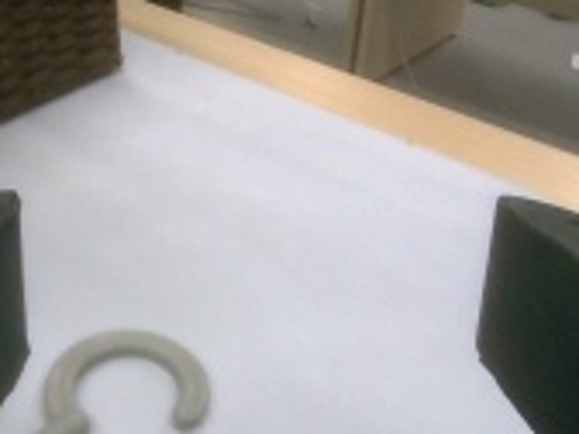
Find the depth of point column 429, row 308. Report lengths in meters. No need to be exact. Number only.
0.36
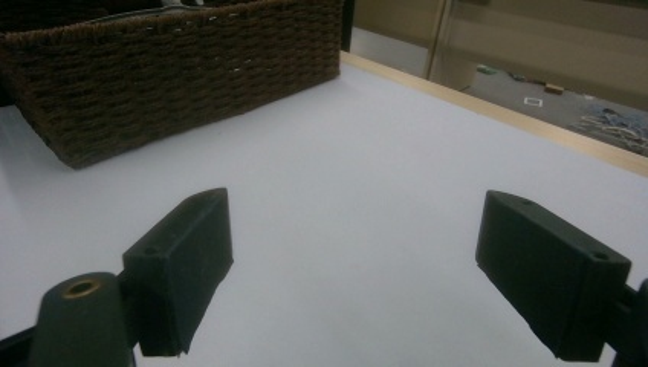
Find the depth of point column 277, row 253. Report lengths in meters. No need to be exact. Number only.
0.25
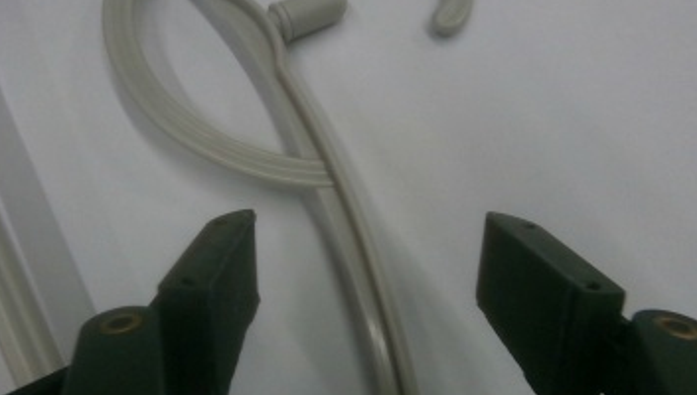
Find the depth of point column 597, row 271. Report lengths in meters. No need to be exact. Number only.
0.07
